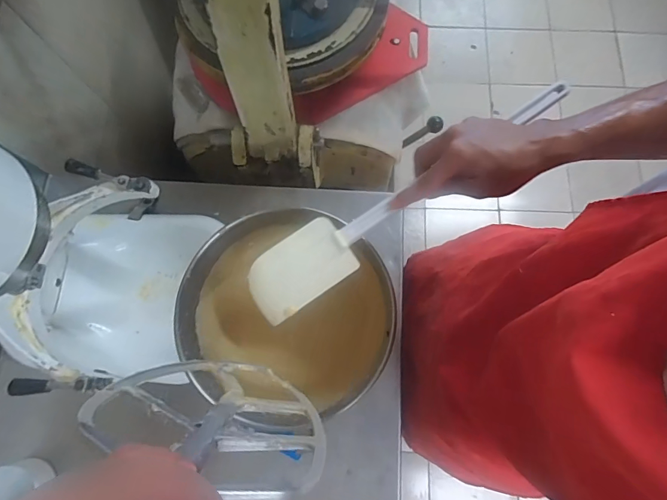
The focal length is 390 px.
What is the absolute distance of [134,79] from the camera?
1.054m

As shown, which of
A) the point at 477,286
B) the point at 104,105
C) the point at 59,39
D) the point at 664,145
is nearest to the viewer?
the point at 664,145

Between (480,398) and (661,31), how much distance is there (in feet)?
6.953

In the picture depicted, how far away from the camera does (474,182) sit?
1.213 ft

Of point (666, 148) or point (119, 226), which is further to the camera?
point (119, 226)

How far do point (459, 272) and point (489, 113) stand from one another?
1.349m

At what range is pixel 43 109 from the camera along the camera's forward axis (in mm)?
777

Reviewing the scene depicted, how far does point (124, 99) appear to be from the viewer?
3.325ft

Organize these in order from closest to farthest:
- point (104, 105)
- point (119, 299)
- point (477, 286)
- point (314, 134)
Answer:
1. point (477, 286)
2. point (119, 299)
3. point (314, 134)
4. point (104, 105)

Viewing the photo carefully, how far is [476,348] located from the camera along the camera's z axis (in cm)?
40.7

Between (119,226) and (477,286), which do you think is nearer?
(477,286)

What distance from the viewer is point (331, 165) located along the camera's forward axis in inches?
33.99

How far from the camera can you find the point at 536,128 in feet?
1.189

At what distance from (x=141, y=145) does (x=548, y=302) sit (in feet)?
3.469

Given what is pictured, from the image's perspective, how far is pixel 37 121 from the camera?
0.761 meters

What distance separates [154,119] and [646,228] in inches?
45.39

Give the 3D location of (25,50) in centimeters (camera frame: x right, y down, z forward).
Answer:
(-55.8, -36.3, 73.7)

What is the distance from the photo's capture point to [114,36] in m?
0.990

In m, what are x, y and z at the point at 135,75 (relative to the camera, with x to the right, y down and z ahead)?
(-0.523, -0.463, 1.061)

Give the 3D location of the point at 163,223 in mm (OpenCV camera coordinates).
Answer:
(-283, -44, 664)

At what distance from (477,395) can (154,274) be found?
528 mm

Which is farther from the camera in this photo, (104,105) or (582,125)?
(104,105)

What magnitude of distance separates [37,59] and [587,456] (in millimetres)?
1011
